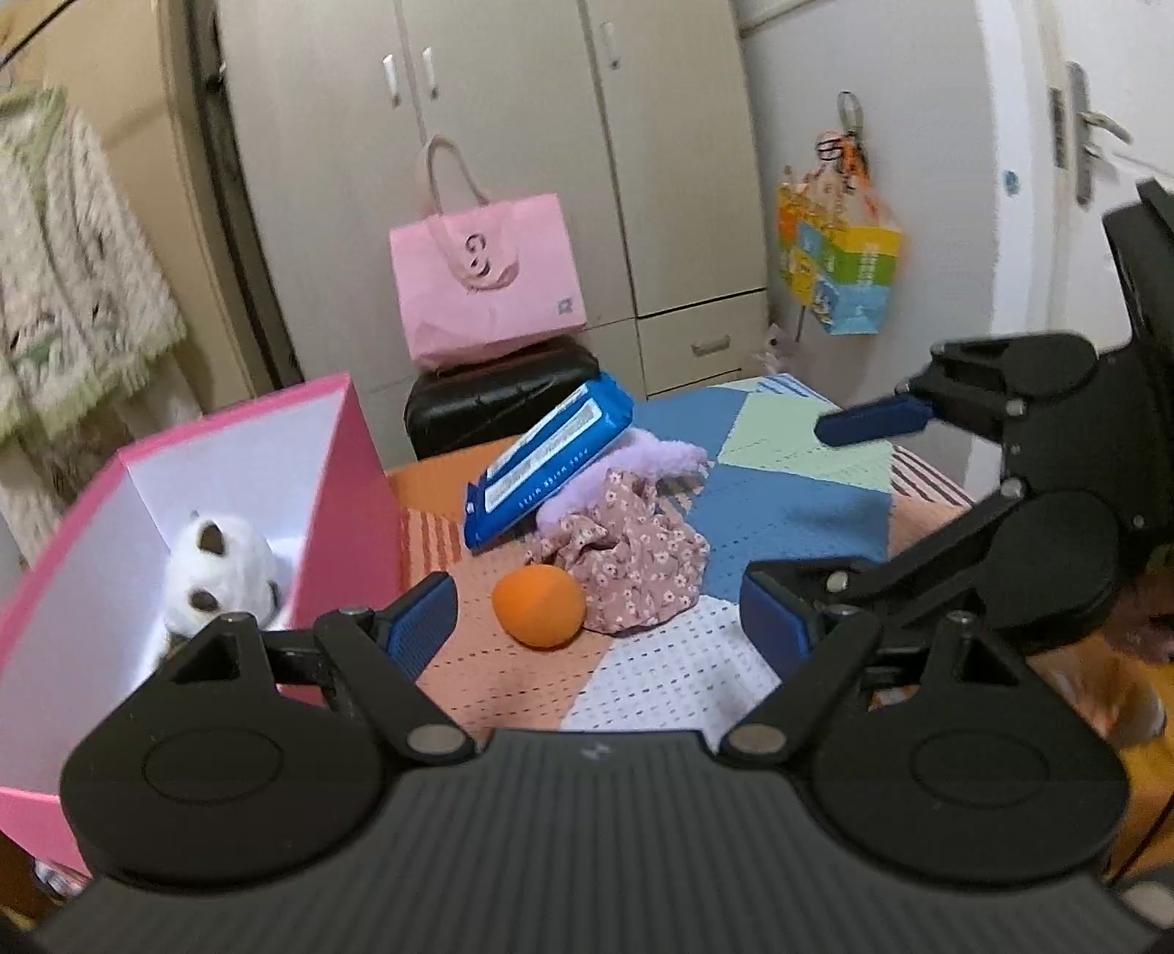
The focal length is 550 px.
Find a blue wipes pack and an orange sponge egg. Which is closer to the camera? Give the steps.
Blue wipes pack: at (572, 435), depth ≈ 31.9 cm
Orange sponge egg: at (540, 604), depth ≈ 24.6 cm
Compare the depths: 24.6 < 31.9
Answer: orange sponge egg
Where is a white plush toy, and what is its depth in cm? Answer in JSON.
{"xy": [221, 568], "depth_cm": 25.0}
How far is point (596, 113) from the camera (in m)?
0.94
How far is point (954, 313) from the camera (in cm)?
68.4
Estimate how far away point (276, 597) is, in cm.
29.9
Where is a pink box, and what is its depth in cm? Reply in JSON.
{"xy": [291, 461], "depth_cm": 33.8}
